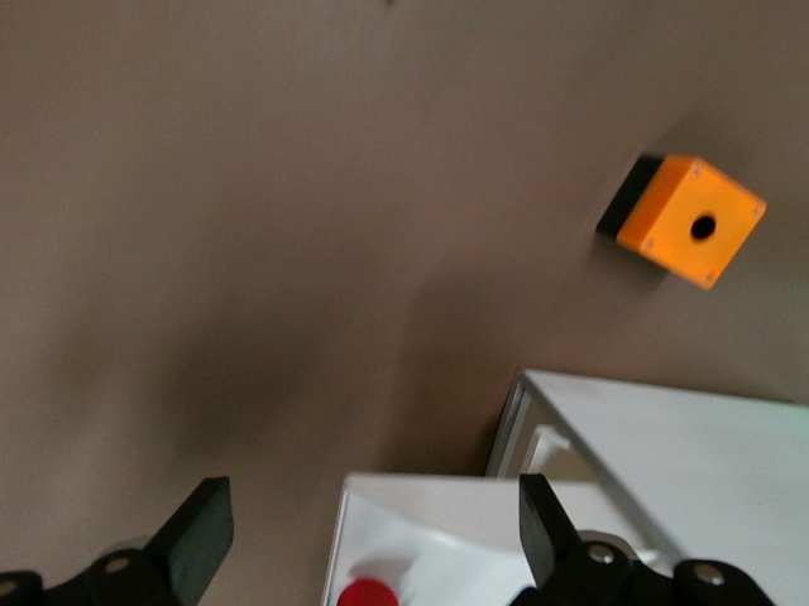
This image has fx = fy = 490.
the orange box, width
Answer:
3.9 inches wide.
